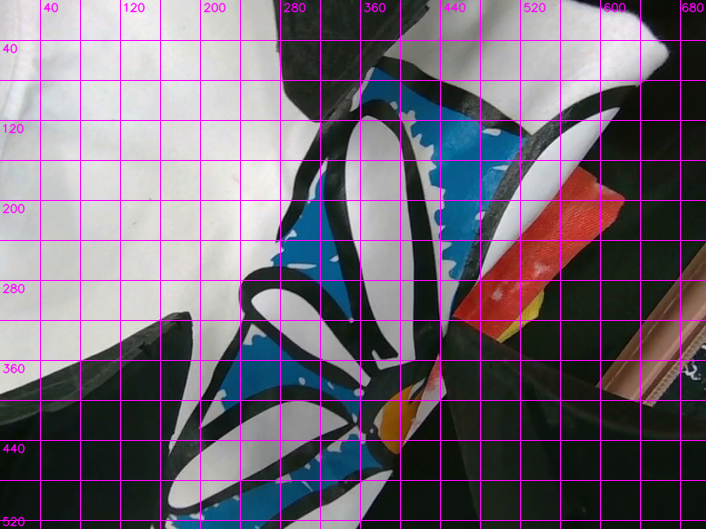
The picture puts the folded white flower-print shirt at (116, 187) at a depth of 182 millimetres.
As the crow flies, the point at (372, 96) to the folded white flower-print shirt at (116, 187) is 106 millimetres.
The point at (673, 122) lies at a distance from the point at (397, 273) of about 142 millimetres.
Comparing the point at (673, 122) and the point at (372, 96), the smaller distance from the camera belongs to the point at (372, 96).
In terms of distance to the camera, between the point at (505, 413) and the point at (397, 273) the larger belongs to the point at (397, 273).
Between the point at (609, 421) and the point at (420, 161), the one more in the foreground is the point at (609, 421).
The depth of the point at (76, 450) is 78 millimetres.
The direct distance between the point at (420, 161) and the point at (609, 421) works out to 125 millimetres.
